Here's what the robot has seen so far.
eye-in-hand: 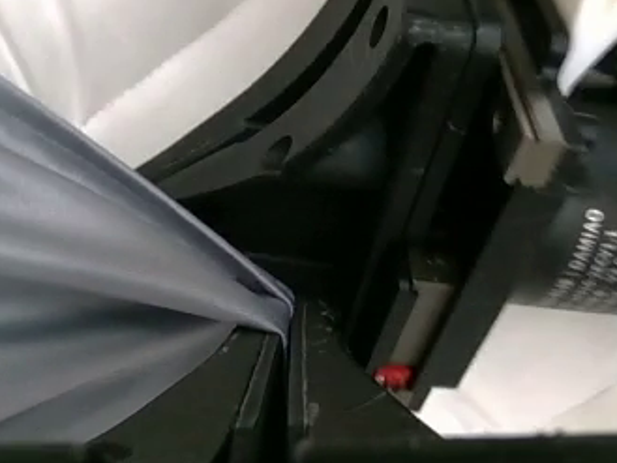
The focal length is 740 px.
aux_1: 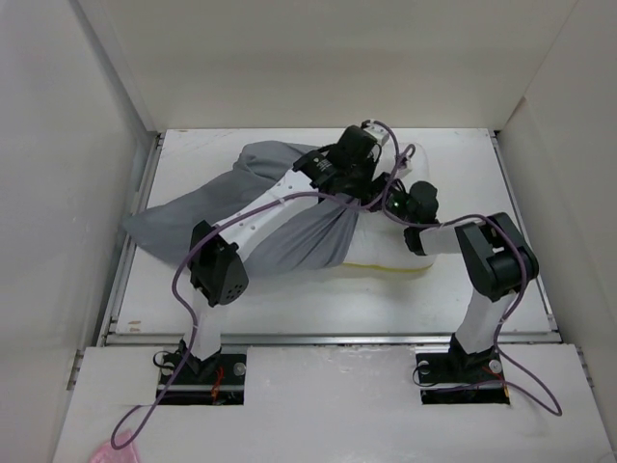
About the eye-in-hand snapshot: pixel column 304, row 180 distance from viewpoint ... 15.1 cm
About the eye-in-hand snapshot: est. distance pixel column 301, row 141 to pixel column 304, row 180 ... 0.9 cm
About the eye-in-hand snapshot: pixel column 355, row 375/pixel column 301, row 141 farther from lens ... pixel column 301, row 141
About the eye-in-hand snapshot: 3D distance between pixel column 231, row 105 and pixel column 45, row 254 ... 5.8 cm
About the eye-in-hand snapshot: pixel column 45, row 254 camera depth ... 18.0 cm
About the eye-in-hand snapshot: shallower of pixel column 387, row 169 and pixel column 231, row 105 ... pixel column 387, row 169
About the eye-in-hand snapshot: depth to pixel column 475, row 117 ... 13.5 cm
